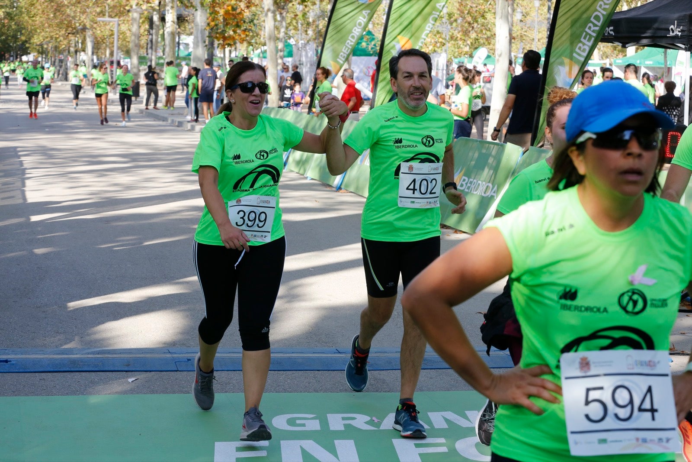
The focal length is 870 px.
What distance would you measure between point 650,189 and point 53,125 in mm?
27539

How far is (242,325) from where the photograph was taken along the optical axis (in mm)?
4449

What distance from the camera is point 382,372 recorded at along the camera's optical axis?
18.9 ft

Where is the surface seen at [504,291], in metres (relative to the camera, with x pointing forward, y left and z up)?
(3.79, -0.69, -0.26)

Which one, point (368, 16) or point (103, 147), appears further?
point (103, 147)

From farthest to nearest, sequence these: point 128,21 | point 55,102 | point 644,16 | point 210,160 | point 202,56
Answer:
point 128,21 → point 55,102 → point 202,56 → point 644,16 → point 210,160

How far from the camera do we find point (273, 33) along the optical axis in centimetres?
2538

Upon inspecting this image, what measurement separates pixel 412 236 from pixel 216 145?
1229 millimetres

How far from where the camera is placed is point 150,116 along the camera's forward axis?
35031mm

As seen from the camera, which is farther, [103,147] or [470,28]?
[470,28]

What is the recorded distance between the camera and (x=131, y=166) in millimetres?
17219

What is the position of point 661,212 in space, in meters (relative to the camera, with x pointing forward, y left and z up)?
(2.20, -0.80, 0.05)

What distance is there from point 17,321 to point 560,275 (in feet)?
17.7

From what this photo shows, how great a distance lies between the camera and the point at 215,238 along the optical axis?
14.6 ft

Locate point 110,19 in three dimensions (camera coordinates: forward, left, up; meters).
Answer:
(42.84, 11.60, 10.41)

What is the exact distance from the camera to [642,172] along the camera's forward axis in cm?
202

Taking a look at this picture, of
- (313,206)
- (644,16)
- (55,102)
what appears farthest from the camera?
(55,102)

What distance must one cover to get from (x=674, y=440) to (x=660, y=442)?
0.13ft

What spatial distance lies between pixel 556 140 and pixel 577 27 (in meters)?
7.74

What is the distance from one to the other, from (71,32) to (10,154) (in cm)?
6176

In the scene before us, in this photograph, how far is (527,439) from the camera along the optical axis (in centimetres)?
223

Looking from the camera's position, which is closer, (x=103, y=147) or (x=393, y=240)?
(x=393, y=240)

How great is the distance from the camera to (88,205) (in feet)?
40.0
